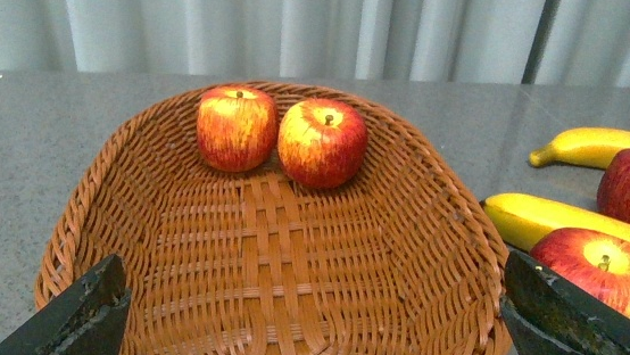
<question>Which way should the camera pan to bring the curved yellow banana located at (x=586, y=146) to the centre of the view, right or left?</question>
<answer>right</answer>
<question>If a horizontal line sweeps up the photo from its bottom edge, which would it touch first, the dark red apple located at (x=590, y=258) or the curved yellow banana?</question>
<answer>the dark red apple</answer>
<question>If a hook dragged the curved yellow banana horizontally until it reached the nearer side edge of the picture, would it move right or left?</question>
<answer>right</answer>
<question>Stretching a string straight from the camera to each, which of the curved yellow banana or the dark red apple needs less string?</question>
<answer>the dark red apple</answer>
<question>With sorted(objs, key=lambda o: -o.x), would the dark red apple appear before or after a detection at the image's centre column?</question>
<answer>before</answer>
